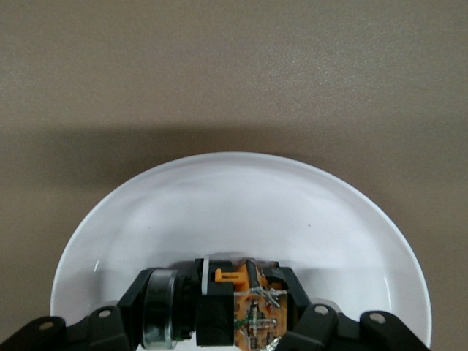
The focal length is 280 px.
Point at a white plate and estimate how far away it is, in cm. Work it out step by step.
Position in the image: (228, 205)
Edges: (75, 232), (413, 254)
Span in pixels = sqrt((413 - 75)^2 + (254 - 232)^2) = 339 px
Physical span ≈ 15.4 cm
Depth = focal length * physical span / span in pixels = 280 * 15.4 / 339 = 12.7 cm
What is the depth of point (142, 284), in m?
0.133
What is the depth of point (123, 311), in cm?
11.7
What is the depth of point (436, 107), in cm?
13.1
